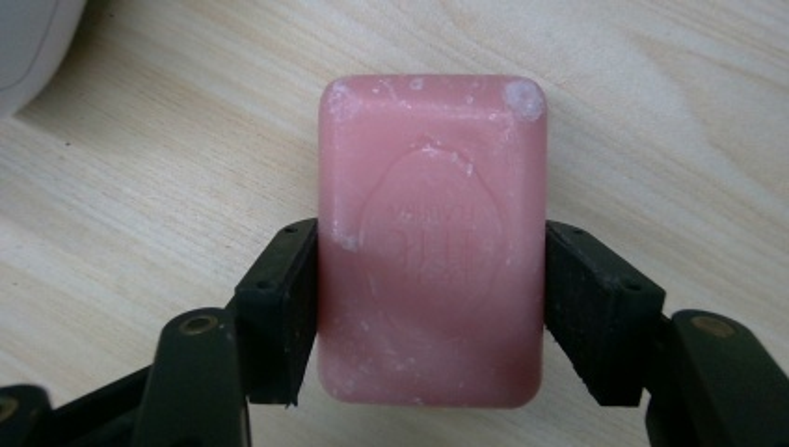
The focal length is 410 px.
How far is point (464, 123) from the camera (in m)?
0.081
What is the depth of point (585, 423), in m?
0.125
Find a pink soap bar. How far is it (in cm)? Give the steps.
Location: (430, 215)
Endpoints: (428, 405), (434, 78)
Size in pixels = sqrt((434 - 428)^2 + (405 - 78)^2) = 327 px
Physical size: about 6.9 cm
Distance from the camera = focal length * physical size / size in pixels = 410 * 6.9 / 327 = 8.7 cm
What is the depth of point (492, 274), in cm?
8.4
